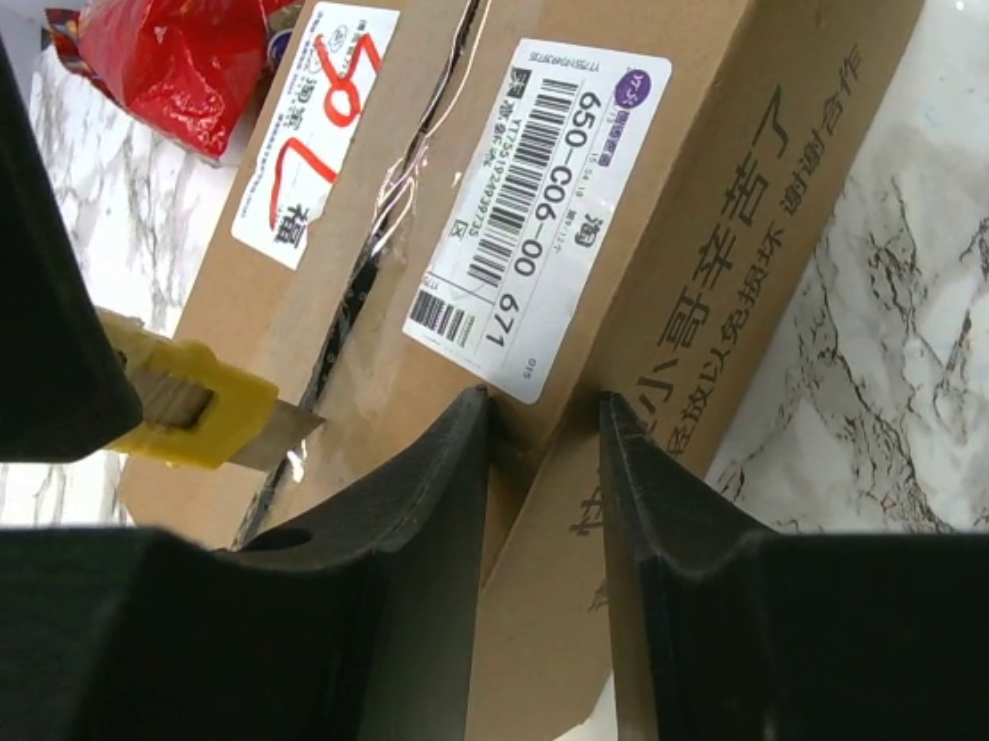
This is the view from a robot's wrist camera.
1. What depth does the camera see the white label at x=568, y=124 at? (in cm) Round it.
15
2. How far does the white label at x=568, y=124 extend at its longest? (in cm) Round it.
7
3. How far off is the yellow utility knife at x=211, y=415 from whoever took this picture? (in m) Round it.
0.14
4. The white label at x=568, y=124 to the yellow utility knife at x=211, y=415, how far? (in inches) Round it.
4
